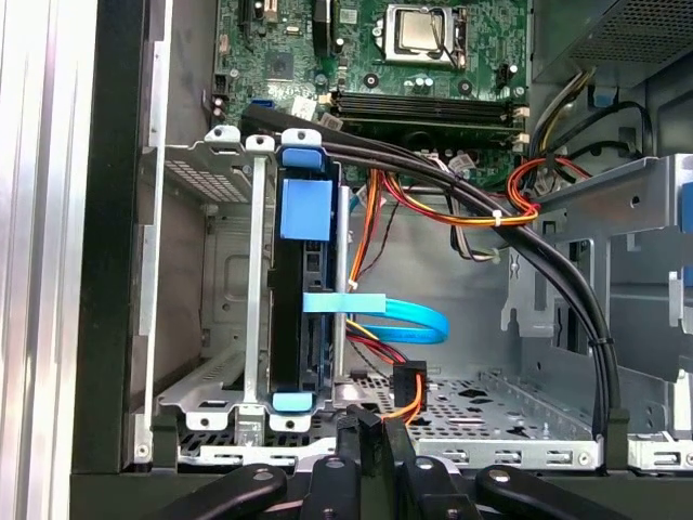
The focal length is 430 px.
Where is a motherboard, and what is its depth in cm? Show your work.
Pixel: (417, 76)
Opposite edges: (212, 90), (525, 94)
Size in the image = √((525 - 212)² + (94 - 90)²) = 313 px
Real size ≈ 24.4 cm
Depth = focal length × real size / size in the image = 430 × 24.4 / 313 = 33.5 cm
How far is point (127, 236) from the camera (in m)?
0.165
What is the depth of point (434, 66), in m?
0.336
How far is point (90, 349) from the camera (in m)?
0.163
